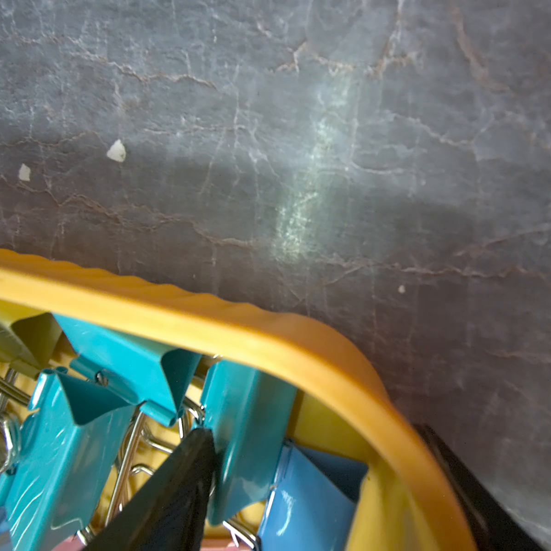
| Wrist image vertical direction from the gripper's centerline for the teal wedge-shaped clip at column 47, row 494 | down |
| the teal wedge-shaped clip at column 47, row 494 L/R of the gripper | left |
